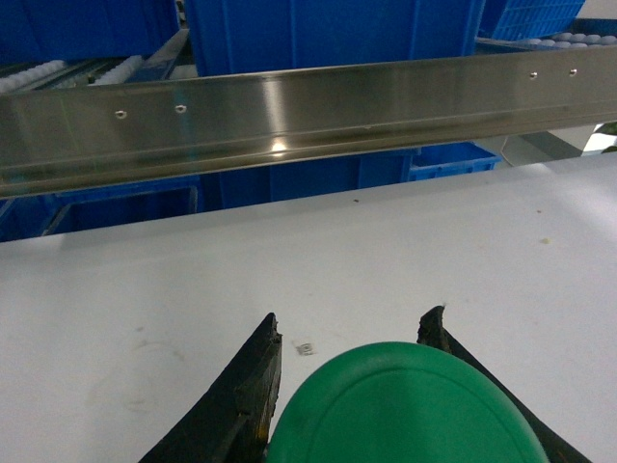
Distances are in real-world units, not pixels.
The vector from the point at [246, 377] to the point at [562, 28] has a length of 112.9 centimetres.
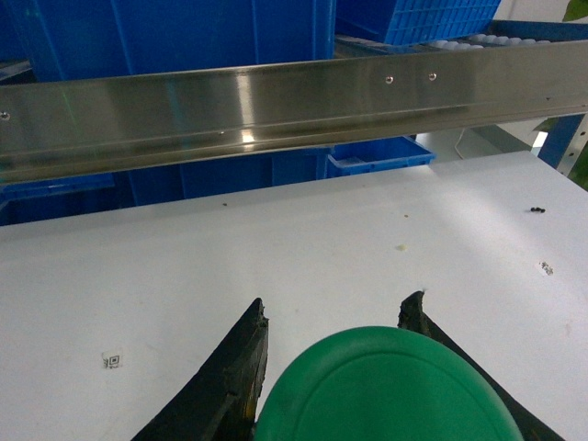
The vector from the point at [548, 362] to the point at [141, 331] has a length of 37.8 centimetres.
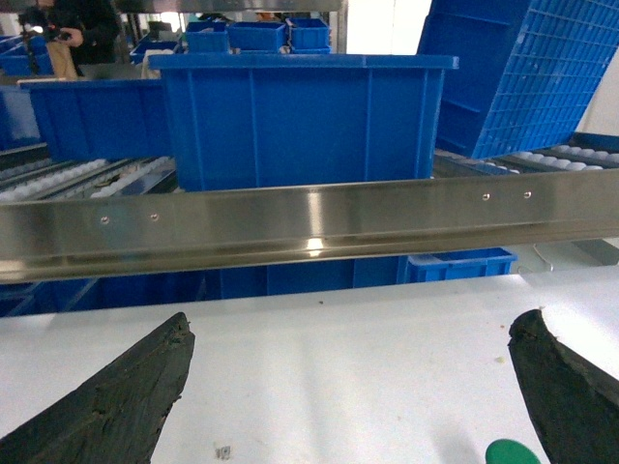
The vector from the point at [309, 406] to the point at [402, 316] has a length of 18.4 centimetres.
